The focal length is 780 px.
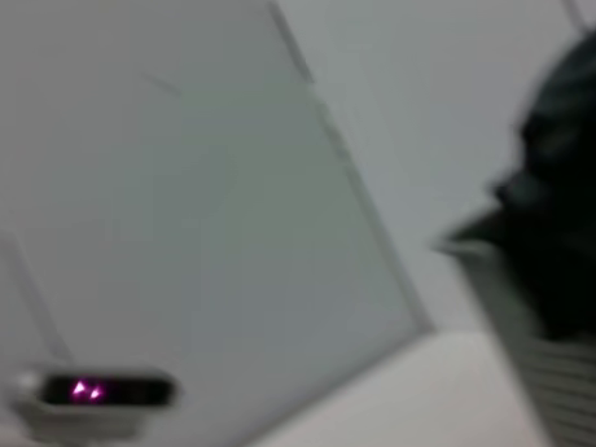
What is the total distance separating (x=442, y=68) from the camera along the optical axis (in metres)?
0.766

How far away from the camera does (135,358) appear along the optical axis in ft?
2.674

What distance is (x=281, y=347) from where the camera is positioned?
88.5 cm

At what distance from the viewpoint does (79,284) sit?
0.801 m

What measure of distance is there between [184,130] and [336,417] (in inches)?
13.78

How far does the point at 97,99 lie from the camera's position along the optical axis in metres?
0.835

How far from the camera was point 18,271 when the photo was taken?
77.8 centimetres

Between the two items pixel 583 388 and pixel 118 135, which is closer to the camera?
pixel 583 388

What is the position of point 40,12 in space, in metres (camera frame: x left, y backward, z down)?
(0.271, -0.822, -0.223)

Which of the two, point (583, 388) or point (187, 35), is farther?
point (187, 35)

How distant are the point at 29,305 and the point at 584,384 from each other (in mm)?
575

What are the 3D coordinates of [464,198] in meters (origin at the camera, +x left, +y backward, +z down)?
(-0.170, -0.809, -0.025)

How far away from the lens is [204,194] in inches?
34.22

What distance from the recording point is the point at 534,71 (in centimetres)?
67.6

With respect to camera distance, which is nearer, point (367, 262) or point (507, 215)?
point (507, 215)

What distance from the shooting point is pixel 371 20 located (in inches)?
32.53

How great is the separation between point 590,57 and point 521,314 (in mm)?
115

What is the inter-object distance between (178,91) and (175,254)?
184 millimetres

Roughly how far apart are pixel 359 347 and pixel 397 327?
0.057m

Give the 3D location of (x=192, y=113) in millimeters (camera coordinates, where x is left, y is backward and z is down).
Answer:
(119, -876, -124)

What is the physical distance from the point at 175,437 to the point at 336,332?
0.718 feet
